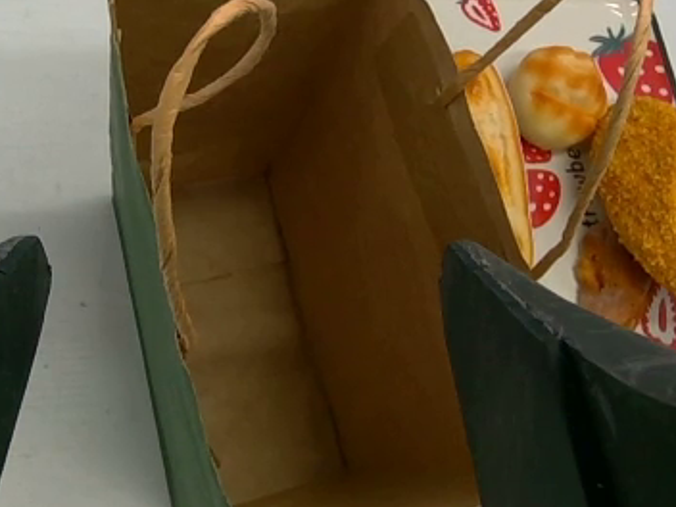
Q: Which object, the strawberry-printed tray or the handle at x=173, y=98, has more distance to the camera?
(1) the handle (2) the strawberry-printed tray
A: (2) the strawberry-printed tray
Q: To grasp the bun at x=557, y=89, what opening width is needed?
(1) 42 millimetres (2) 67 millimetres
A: (2) 67 millimetres
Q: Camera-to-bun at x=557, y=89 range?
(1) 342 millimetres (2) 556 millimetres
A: (2) 556 millimetres
